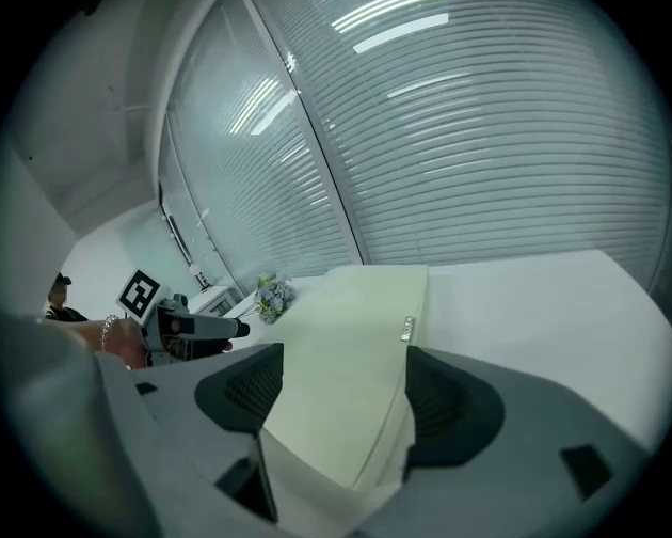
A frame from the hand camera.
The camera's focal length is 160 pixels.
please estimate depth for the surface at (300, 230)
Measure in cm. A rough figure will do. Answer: 55
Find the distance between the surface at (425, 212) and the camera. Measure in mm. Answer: 340
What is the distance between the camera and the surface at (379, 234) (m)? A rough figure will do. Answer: 0.43
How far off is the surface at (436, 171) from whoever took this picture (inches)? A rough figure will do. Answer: 11
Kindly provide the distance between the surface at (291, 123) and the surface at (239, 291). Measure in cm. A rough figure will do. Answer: 125
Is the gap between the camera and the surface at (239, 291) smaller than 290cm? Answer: Yes.
